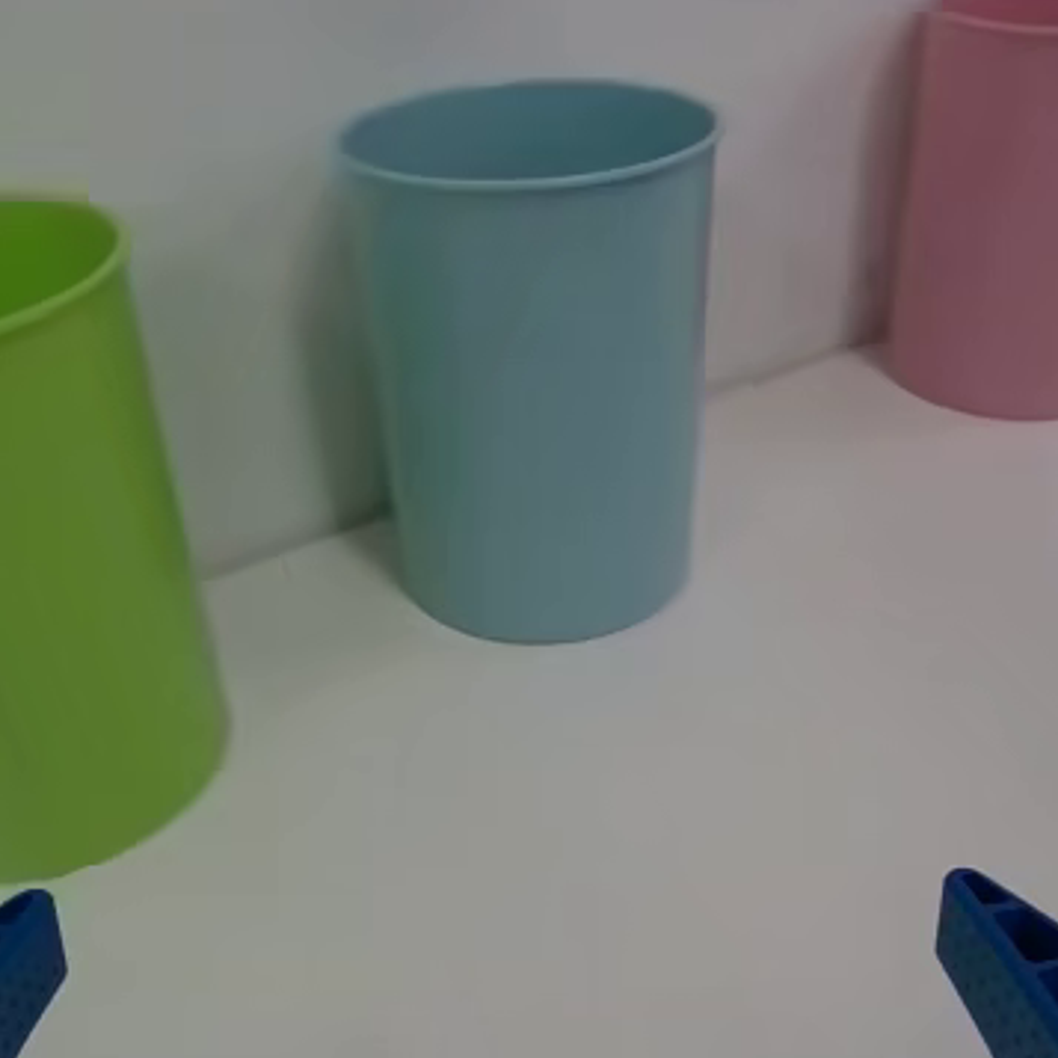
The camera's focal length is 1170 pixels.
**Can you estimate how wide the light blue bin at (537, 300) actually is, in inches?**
5.7in

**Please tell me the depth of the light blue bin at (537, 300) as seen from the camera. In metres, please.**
0.460m

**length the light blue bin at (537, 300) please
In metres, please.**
0.267m

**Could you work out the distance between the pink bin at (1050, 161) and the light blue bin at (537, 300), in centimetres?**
35.0cm

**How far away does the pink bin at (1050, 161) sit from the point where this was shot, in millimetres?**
629mm

